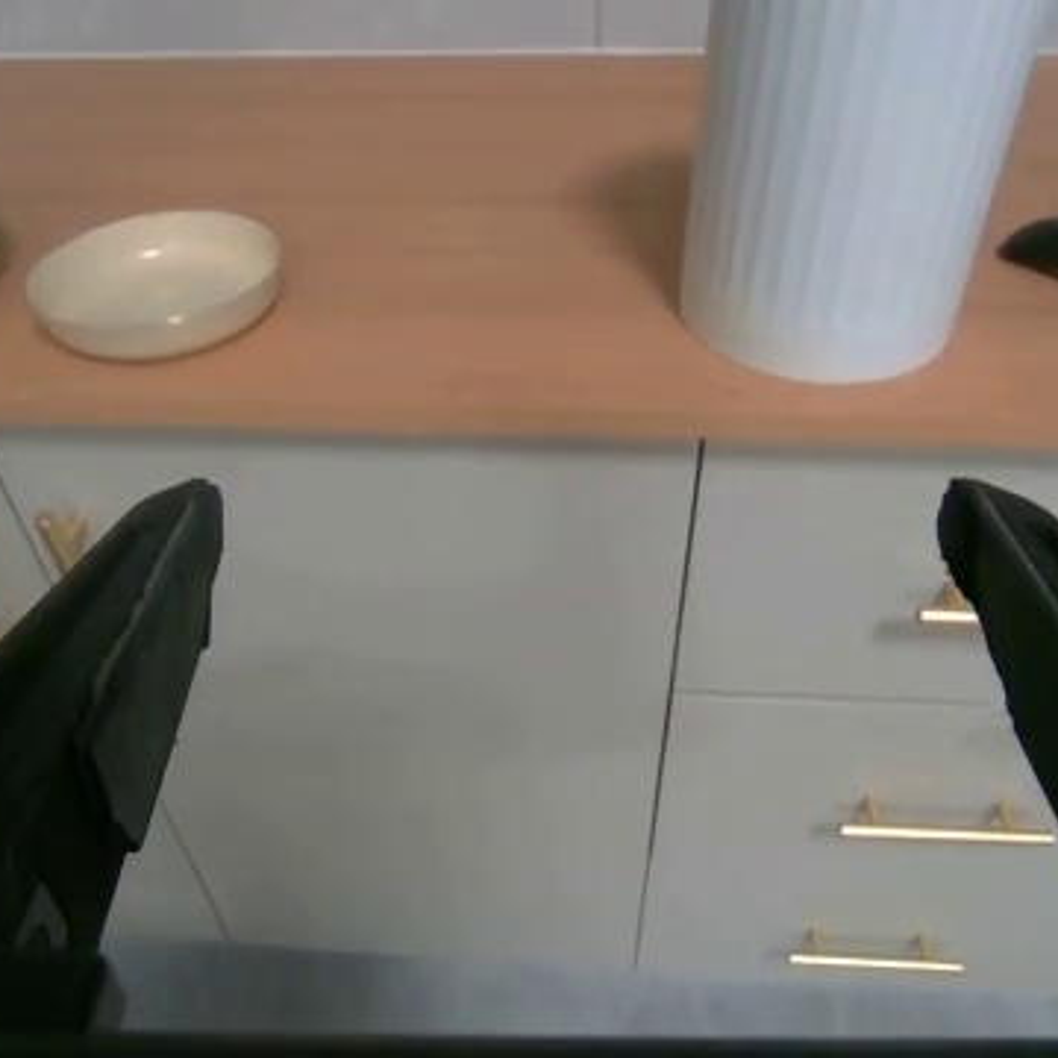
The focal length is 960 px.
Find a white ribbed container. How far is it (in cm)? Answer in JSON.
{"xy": [862, 101], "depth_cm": 35.8}
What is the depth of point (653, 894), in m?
0.735
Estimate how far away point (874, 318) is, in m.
0.410
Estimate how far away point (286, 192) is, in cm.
62.0
